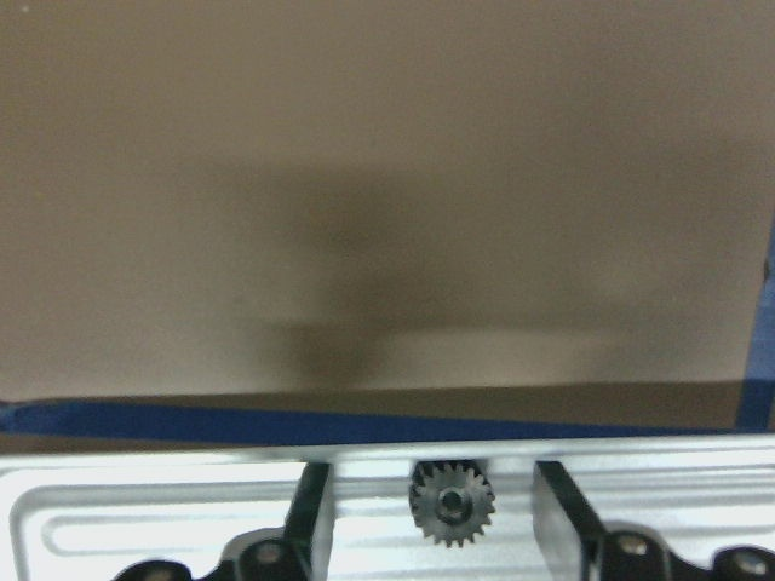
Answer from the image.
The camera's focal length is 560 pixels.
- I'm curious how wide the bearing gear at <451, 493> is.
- 2.1 cm
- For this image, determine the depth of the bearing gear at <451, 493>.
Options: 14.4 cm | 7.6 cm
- 14.4 cm
